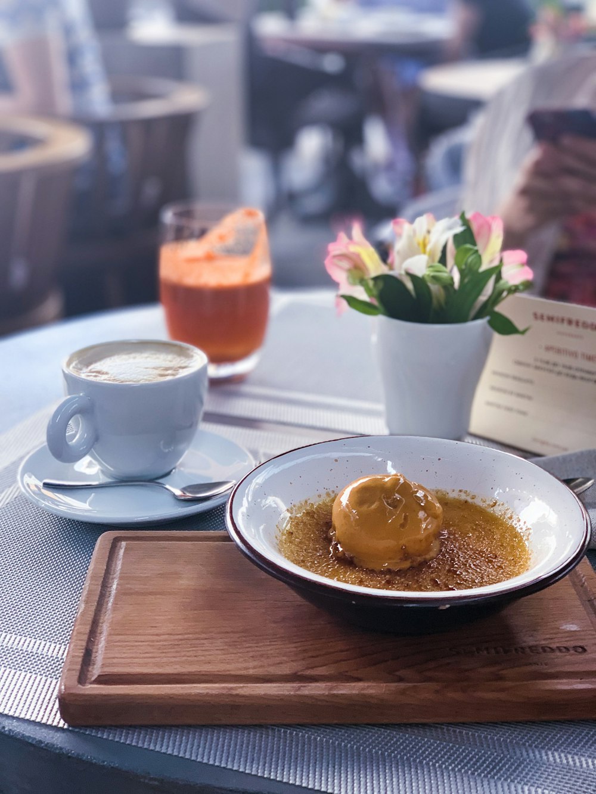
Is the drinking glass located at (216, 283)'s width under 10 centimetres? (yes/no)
Yes.
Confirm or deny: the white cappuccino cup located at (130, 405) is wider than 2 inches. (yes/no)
Yes.
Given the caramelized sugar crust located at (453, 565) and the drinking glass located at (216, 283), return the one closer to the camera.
The caramelized sugar crust.
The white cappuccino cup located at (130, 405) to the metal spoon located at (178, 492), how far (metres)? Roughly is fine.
~0.06 metres.
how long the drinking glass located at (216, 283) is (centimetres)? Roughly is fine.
~13 centimetres.
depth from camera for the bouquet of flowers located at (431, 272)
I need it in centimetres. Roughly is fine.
~79 centimetres.
